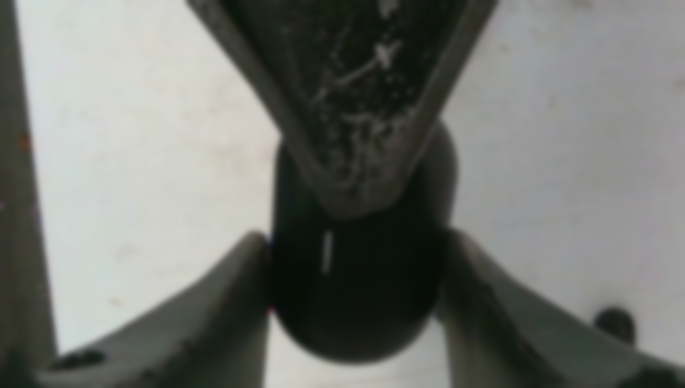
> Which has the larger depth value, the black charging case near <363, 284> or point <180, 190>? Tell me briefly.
Point <180, 190>, I'd say.
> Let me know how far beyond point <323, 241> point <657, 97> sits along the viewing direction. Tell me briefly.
19.1 centimeters farther.
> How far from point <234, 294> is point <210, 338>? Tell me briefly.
I get 1.7 centimeters.
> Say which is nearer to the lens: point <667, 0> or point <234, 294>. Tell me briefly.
That's point <234, 294>.
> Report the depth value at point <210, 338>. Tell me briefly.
The depth is 8.8 centimeters.
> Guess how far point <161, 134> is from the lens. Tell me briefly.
Somewhere near 27.1 centimeters.
